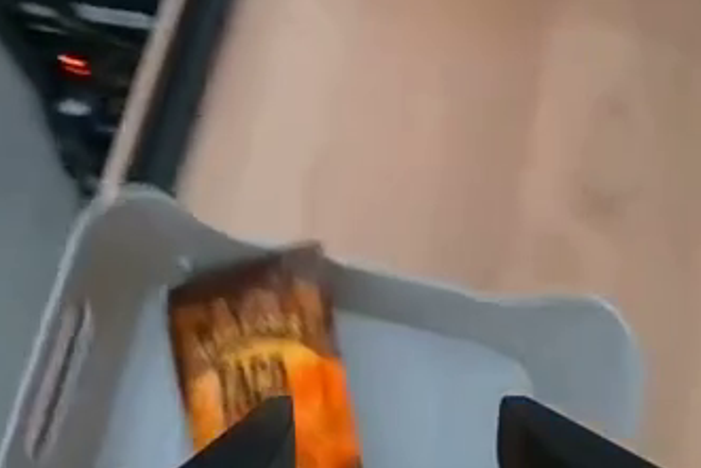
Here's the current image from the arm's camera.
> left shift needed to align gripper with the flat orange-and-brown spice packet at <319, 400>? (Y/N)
Y
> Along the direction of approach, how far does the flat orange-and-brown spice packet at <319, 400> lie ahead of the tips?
about 132 millimeters
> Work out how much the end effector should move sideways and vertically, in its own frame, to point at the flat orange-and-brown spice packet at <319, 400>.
16 millimeters to the left, then 60 millimeters down
